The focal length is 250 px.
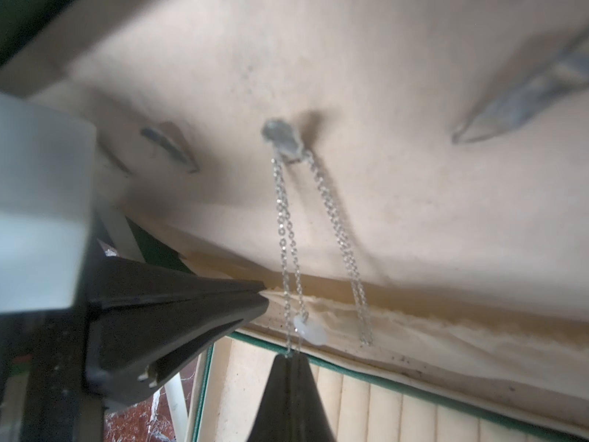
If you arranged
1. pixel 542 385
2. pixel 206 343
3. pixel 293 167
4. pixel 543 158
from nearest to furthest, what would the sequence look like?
pixel 543 158 → pixel 293 167 → pixel 542 385 → pixel 206 343

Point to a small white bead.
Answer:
[311,330]

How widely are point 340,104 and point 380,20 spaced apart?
0.048 feet

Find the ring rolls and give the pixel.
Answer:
(364, 402)

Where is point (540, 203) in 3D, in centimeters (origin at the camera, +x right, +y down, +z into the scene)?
(5.3, -0.4, 5.5)

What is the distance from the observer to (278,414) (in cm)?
6.5

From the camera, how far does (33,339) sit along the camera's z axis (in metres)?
0.082

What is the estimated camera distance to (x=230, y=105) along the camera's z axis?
2.39 inches

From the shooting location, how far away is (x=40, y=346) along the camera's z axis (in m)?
0.082

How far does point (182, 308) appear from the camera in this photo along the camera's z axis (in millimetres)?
108

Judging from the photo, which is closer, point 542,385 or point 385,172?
point 385,172

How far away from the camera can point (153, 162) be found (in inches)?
3.47

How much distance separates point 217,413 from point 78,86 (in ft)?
0.637

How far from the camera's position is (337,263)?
10.9 centimetres

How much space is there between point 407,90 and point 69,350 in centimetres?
12.3

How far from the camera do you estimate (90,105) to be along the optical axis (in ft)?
0.240

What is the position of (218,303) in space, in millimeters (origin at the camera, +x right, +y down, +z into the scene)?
(-37, 37, 119)

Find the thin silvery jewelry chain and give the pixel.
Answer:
(288, 249)

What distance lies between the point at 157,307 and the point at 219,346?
3.81 inches

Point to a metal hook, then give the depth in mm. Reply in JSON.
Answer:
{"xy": [282, 137], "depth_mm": 63}

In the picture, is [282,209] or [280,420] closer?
[280,420]
